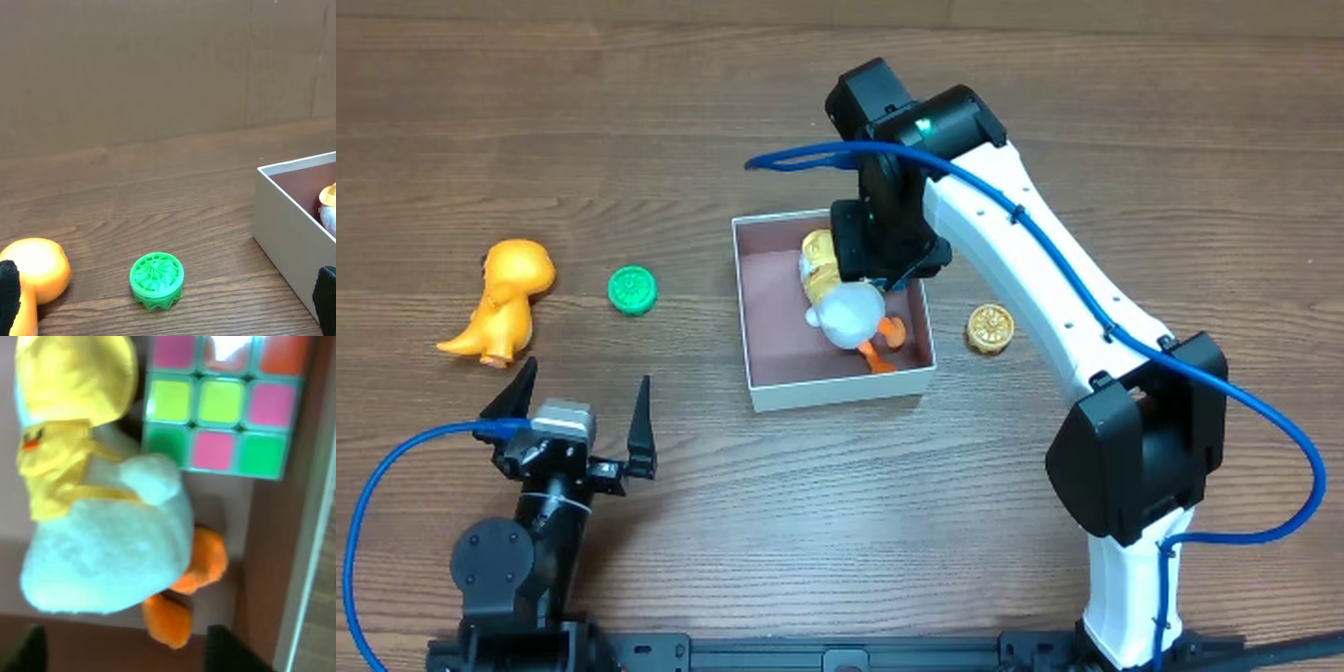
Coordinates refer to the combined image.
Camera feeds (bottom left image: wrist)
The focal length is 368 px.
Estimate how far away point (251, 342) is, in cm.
13.2
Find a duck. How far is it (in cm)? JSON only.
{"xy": [109, 554], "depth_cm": 14.8}
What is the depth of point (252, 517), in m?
0.202
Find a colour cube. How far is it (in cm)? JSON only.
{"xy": [223, 396], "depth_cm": 14.0}
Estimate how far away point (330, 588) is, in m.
0.219
